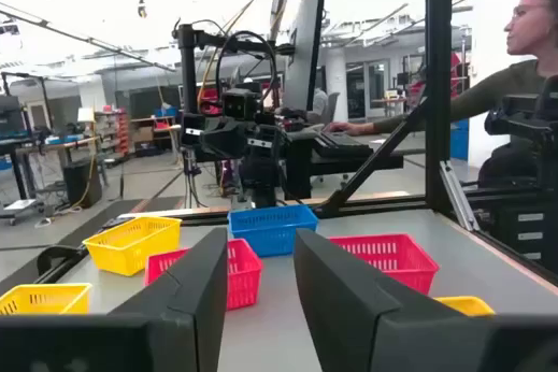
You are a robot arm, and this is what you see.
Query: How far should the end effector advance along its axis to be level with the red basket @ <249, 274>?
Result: 312 millimeters.
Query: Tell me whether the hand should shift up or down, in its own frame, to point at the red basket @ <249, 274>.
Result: Down.
